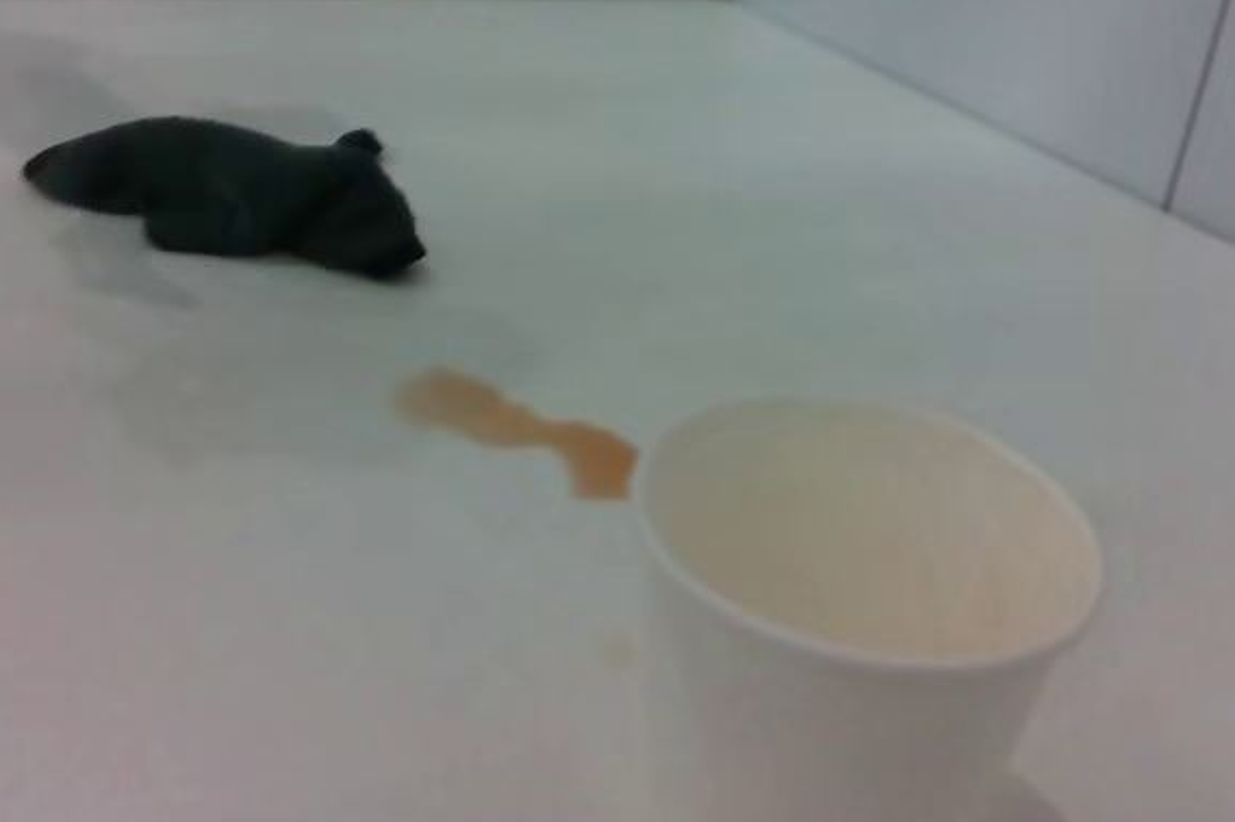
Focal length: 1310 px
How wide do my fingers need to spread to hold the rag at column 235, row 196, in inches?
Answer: Probably around 1.8 in.
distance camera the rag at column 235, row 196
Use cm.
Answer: Estimated at 43.4 cm.
